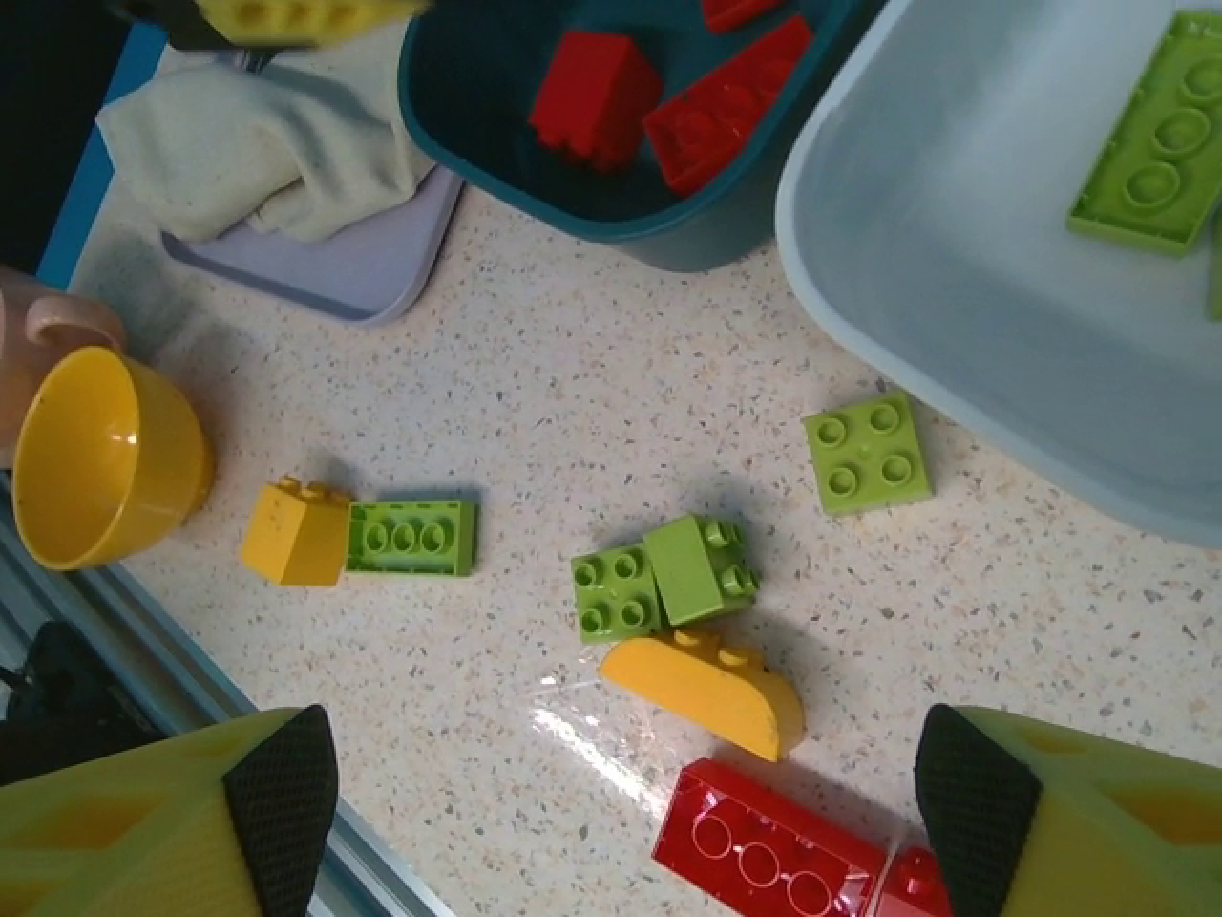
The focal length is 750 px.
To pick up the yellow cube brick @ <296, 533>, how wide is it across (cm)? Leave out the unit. 4.3
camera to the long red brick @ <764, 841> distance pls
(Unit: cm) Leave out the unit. 22.4
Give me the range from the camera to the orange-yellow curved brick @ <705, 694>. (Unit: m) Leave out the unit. 0.228
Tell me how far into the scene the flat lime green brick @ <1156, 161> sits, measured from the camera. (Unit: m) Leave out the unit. 0.208
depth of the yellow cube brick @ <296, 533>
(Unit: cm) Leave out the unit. 32.2
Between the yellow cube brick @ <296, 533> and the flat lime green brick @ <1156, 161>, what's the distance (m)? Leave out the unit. 0.332
